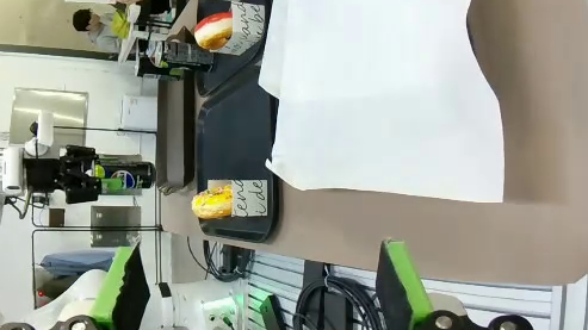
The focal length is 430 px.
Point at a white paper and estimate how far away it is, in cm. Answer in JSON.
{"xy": [249, 193], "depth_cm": 59.9}
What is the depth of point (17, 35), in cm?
369.1
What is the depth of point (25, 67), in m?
3.72
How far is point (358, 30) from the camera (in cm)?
40.9
